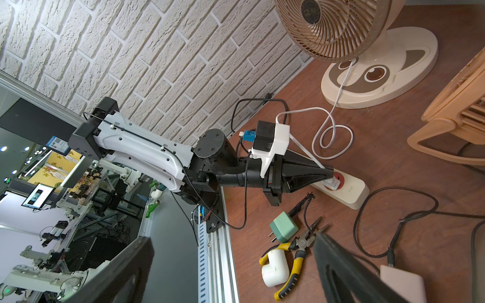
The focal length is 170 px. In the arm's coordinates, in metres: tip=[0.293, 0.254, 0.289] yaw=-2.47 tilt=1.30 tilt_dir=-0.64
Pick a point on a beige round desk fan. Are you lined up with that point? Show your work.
Beige round desk fan: pixel (339, 29)
Where the gripper would land if it went straight down: (365, 290)
Offset right in the picture ≈ 0.145 m (as if seen from straight overhead; perspective puts the point's pixel left of the landing spot)
Offset up in the picture ≈ 0.328 m
Picture right, in the arm's axes = (cos(yaw), sin(yaw)) = (cos(-2.47), sin(-2.47)) = (-0.783, -0.622)
Picture up, in the arm's axes = (-sin(yaw), cos(yaw)) = (0.622, -0.783)
Move = offset right · picture right + offset up · picture up = 0.145 · (-0.783, -0.622) + 0.328 · (0.622, -0.783) = (0.090, -0.347) m
New position = tip + move = (0.293, 0.254) + (0.090, -0.347) = (0.383, -0.093) m
Length of the move = √(0.090² + (-0.347)²) = 0.358 m
Lined up (within 0.02 m)? 0.358 ≥ 0.02, so no
